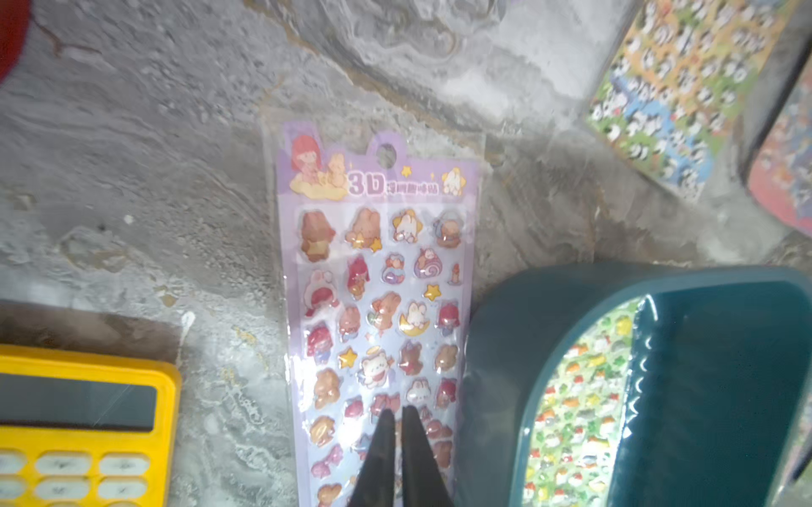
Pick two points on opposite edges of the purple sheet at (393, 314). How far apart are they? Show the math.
Actual span ≈ 9.5 cm
Edge pixels: (286, 314), (469, 314)
Apparent span = 469 - 286 = 183 px
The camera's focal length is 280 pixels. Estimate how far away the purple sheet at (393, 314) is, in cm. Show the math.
Distance from the camera = focal length × actual span / apparent span = 280 × 9.5 / 183 = 14.5 cm
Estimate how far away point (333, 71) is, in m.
0.12
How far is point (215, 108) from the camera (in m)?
0.11
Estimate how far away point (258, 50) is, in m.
0.11
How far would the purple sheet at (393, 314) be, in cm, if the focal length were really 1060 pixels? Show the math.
Distance from the camera = focal length × actual span / apparent span = 1060 × 9.5 / 183 = 55.0 cm
